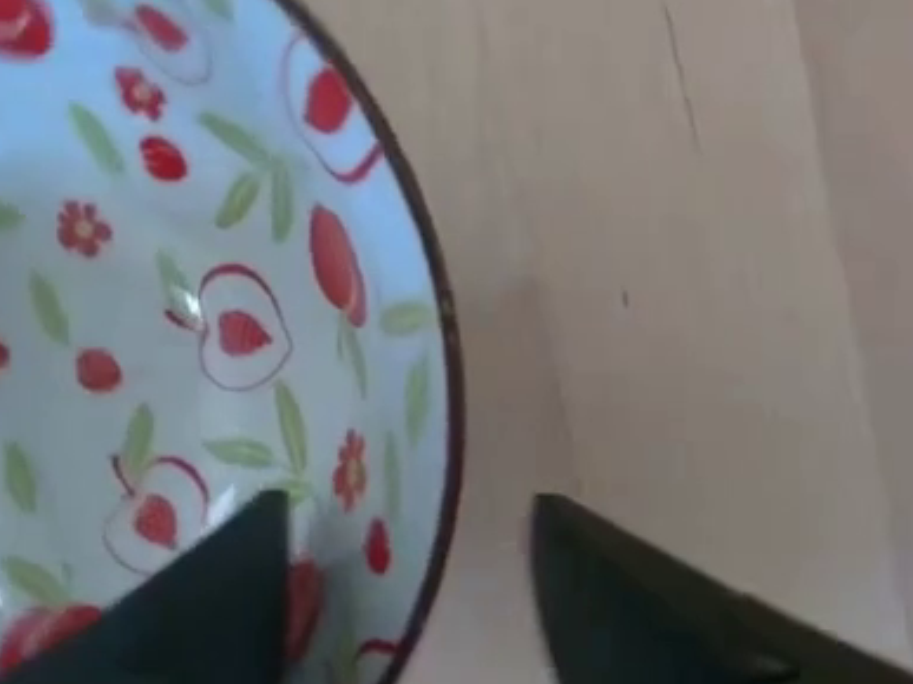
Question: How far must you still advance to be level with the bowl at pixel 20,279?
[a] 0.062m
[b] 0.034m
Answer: b

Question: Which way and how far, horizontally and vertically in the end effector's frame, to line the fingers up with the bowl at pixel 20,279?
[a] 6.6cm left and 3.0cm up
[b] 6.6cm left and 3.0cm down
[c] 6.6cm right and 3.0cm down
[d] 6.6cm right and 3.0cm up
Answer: a

